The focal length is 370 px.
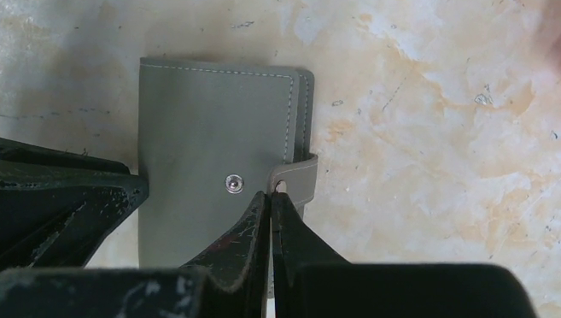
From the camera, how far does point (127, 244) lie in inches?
7.47

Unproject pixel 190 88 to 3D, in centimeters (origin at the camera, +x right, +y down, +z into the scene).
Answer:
(-4.0, -3.1, 16.2)

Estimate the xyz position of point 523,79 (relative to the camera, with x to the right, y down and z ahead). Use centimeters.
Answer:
(14.1, -4.6, 21.0)

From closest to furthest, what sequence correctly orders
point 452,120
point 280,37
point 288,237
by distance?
1. point 288,237
2. point 280,37
3. point 452,120

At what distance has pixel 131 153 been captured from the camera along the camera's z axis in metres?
0.180

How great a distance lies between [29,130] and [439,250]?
23.1cm

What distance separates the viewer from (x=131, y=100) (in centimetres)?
17.5

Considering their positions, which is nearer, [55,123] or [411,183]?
[55,123]

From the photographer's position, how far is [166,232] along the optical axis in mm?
178

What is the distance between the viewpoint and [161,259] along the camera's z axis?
181mm

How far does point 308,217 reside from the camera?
0.672ft

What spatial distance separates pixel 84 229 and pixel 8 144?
40mm

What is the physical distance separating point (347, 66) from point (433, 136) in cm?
6.5

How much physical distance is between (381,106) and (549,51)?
108mm

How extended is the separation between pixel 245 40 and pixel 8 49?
0.105m

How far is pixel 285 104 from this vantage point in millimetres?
156

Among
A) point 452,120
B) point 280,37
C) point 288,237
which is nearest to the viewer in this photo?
point 288,237

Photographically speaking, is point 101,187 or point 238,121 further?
point 238,121

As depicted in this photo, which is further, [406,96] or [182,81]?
[406,96]

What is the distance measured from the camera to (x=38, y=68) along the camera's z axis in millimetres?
165

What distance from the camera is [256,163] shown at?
16.3 cm

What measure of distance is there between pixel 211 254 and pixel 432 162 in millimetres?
164

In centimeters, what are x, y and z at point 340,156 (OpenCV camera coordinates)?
(3.2, -0.1, 20.0)
